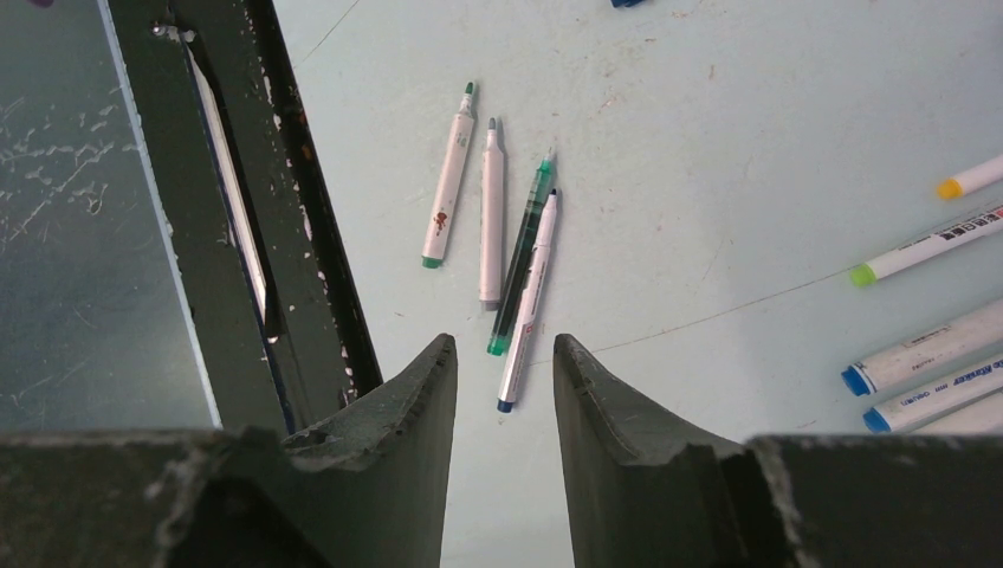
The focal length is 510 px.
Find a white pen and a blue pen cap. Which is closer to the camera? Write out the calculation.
White pen: pixel (541, 247), depth: about 28.8 cm
Blue pen cap: pixel (875, 423), depth: about 24.0 cm
Depths: 24.0 < 28.8
Closer: blue pen cap
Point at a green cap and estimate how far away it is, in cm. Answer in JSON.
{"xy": [861, 275], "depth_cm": 24.1}
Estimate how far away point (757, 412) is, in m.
0.264
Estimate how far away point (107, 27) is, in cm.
39.3
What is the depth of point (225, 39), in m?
0.360
